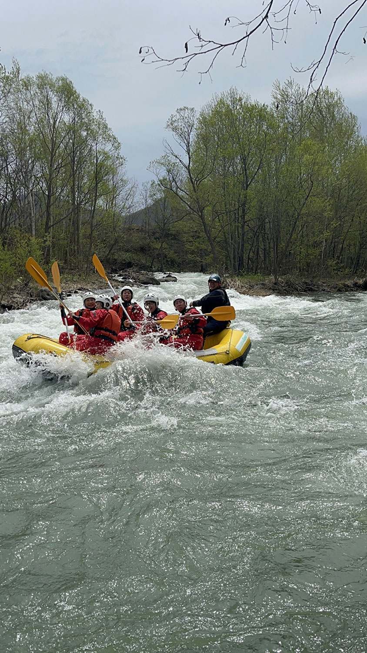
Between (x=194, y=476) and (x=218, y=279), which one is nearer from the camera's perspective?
(x=194, y=476)

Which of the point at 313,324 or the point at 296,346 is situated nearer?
the point at 296,346

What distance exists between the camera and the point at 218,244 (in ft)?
91.9

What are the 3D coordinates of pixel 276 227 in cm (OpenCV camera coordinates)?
(426, -454, 2100)

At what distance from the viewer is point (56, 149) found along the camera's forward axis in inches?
811

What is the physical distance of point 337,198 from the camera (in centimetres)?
2291

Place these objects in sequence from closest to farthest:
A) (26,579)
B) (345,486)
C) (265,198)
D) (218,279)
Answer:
(26,579) → (345,486) → (218,279) → (265,198)

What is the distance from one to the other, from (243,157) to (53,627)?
70.6ft

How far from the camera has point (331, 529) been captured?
294 cm

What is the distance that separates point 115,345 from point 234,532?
13.0 ft

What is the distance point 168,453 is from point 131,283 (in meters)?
17.9

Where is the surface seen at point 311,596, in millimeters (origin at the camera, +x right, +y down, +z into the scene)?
(673, 1413, 2408)

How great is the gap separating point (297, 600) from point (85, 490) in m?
1.72

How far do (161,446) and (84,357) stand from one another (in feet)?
8.17

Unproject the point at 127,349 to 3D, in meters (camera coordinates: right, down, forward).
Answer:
(-0.80, 0.33, 6.54)

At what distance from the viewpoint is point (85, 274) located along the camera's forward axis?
22375 mm

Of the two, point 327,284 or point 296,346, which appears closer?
point 296,346

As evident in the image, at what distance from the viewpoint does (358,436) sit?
14.0 feet

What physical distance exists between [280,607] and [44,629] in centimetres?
118

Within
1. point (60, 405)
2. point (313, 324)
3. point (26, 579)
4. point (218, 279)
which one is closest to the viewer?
point (26, 579)

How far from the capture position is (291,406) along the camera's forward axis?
17.2 feet

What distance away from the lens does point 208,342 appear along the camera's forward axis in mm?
7785

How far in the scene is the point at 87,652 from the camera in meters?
2.12
